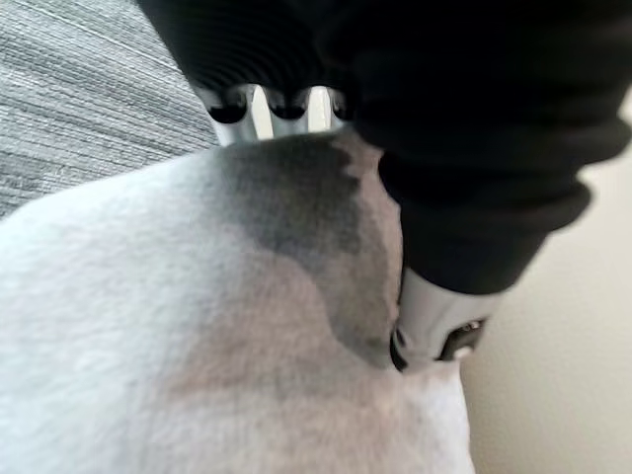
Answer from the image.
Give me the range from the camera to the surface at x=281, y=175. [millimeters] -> 132 mm
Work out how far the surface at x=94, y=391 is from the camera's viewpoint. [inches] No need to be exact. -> 4 in
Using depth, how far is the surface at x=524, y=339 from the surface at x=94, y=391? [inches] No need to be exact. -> 6 in
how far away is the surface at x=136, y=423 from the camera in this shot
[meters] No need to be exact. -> 0.08 m
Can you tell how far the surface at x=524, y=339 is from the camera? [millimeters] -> 128 mm
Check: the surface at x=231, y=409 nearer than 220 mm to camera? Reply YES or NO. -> YES
